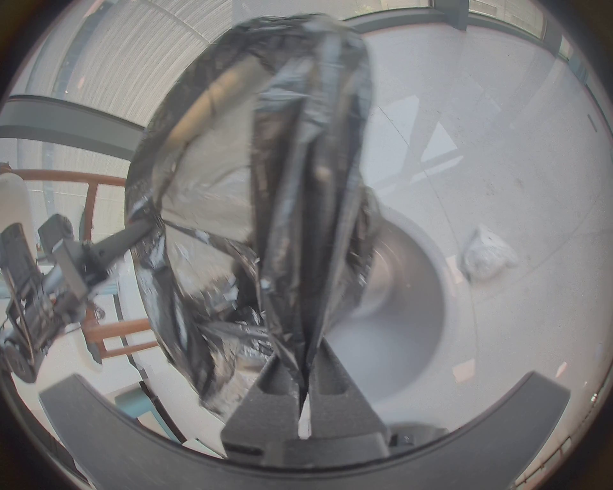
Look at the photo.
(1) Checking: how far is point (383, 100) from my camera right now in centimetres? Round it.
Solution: Around 32 centimetres.
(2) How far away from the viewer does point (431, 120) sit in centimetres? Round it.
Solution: Around 28 centimetres.
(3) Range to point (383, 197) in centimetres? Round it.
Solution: Around 34 centimetres.
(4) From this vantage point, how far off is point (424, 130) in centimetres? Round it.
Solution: Around 29 centimetres.
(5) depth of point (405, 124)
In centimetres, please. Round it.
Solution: Around 31 centimetres.
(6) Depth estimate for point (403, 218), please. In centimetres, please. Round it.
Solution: Around 32 centimetres.
